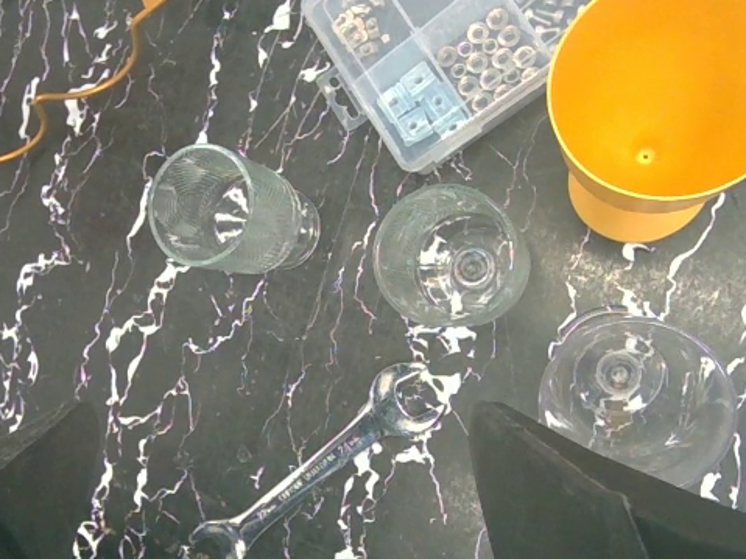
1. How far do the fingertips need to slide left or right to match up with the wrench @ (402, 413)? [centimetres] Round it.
Right: 8 centimetres.
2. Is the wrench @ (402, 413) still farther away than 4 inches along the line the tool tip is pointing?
Yep.
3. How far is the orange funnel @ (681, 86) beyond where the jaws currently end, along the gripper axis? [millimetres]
178 millimetres.
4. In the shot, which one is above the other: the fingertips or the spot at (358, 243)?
The spot at (358, 243).
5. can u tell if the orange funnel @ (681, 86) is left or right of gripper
Right.
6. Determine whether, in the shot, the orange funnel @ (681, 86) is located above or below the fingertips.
Above.
